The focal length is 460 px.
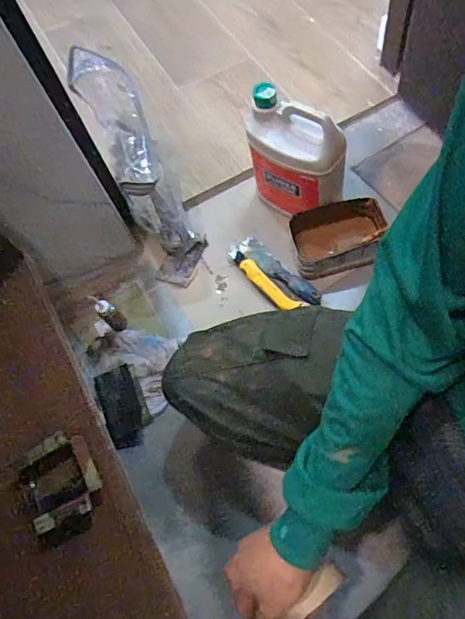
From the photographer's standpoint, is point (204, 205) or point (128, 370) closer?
point (128, 370)

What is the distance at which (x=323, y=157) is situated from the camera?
791 mm

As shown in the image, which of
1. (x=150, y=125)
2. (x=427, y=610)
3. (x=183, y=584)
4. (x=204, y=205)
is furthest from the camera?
(x=150, y=125)

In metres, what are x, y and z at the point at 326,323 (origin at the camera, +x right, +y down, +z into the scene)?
(0.110, 0.016, 0.523)

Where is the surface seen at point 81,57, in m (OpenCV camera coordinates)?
(-0.261, -0.443, 0.855)

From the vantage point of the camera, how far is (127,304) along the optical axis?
95.7cm

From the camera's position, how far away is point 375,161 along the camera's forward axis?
1.000 m

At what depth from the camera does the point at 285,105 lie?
79.5 cm

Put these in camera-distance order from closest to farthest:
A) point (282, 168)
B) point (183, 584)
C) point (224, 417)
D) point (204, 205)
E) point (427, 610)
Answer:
point (427, 610) < point (224, 417) < point (183, 584) < point (282, 168) < point (204, 205)

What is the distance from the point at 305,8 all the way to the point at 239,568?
158.2cm

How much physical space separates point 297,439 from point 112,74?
2.353 ft

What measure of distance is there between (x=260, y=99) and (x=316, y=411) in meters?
0.551

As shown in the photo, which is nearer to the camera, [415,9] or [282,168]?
[282,168]

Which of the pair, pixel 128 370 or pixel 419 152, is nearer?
pixel 128 370

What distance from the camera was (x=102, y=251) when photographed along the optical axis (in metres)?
0.947

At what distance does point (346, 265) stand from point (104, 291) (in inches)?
18.78

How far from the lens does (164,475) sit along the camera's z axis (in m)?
0.779

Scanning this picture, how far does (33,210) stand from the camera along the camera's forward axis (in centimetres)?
83.5

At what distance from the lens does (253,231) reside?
3.312ft

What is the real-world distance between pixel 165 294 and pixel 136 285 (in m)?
0.076

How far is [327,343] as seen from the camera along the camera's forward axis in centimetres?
50.2

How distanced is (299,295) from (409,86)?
1.965 ft

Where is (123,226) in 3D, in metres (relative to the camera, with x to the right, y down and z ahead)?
(-0.211, -0.165, 0.946)
